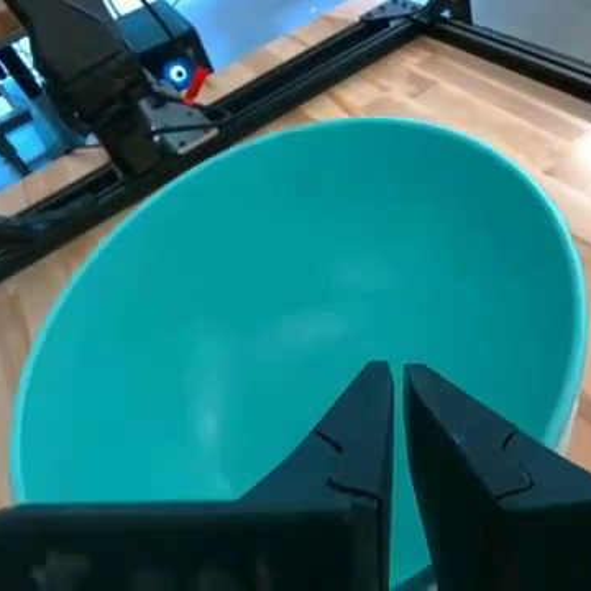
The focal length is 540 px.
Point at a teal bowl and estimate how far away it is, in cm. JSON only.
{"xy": [358, 243], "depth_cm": 20.4}
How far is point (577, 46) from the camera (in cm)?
205.4
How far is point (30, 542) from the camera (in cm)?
3.5
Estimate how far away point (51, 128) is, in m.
2.256
